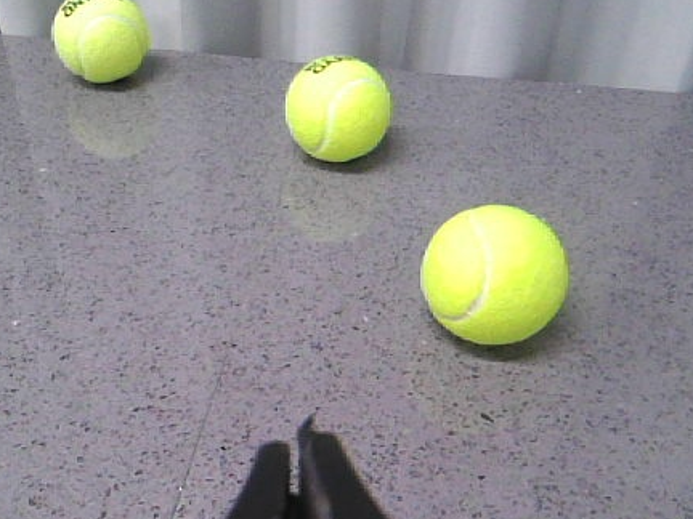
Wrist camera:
Which has the larger distance to the camera, the spot at x=664, y=482 or the spot at x=31, y=69? Answer: spot at x=31, y=69
Could you estimate how far the spot at x=573, y=152 is from the camera (inches)? A rough figure will do. Leave out the unit. Answer: 22
Work out whether the spot at x=615, y=140 or the spot at x=408, y=511 is the more distant one. Answer: spot at x=615, y=140
How far into the scene is the spot at x=40, y=327, counting from the camera (inches)? A rough figure will do. Leave out the unit. Answer: 15
How far is the spot at x=615, y=140 to the spot at x=31, y=69 (inches)? A rough figure will do. Leave out the unit. Answer: 17
What's the depth of the spot at x=573, y=53 in this frame (inches)? A rough figure will do. Leave out the unit. Answer: 27
